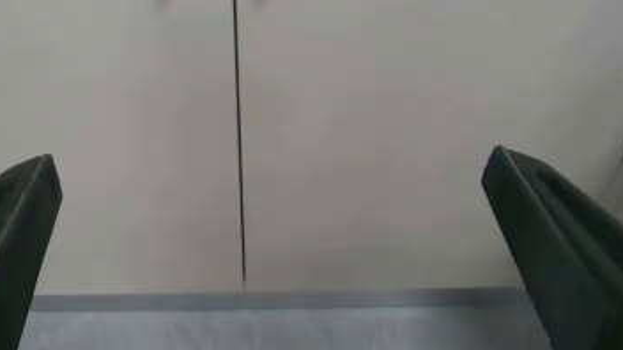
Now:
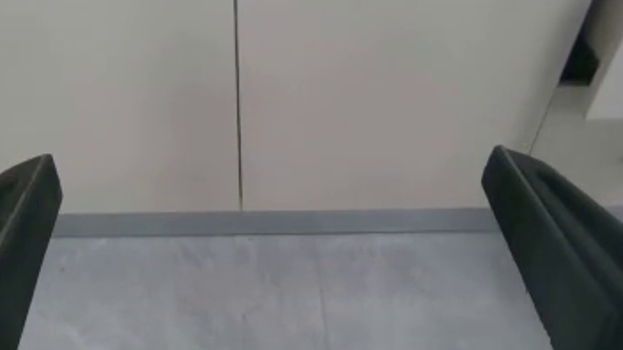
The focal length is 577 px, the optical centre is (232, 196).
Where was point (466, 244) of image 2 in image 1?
[499, 321]
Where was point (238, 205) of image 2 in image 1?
[240, 286]
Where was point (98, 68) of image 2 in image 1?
[73, 146]
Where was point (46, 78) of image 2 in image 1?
[12, 157]
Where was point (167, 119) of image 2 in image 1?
[157, 199]
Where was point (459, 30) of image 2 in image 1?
[508, 104]
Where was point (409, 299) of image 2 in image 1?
out of view
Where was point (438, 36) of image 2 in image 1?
[482, 110]
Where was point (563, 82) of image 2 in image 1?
out of view
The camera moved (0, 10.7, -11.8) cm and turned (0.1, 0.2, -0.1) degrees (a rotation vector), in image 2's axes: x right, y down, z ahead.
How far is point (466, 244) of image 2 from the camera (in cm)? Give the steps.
In image 1: (499, 321)
Lens distortion: small
Without the rotation = (499, 321) rotated by (-0.1, -0.2, 0.1) degrees = (496, 322)
Shift in y = 322 - 244 = 78 px
Pixels from centre = 322 - 196 = 126 px
Depth = (focal length * move down - pixels from centre * move ahead) / shift = (577 * 10.7 - 126 * (-11.8)) / 78 = (6173.9 - (-1486.8)) / 78 = 7660.7 / 78 = 98.2 cm
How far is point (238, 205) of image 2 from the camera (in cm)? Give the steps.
In image 1: (240, 286)
Lens distortion: small
Without the rotation = (240, 286) rotated by (-0.1, -0.2, 0.1) degrees = (238, 287)
Shift in y = 287 - 205 = 82 px
Pixels from centre = 287 - 196 = 91 px
Depth = (focal length * move down - pixels from centre * move ahead) / shift = (577 * 10.7 - 91 * (-11.8)) / 82 = (6173.9 - (-1073.8)) / 82 = 7247.7 / 82 = 88.4 cm
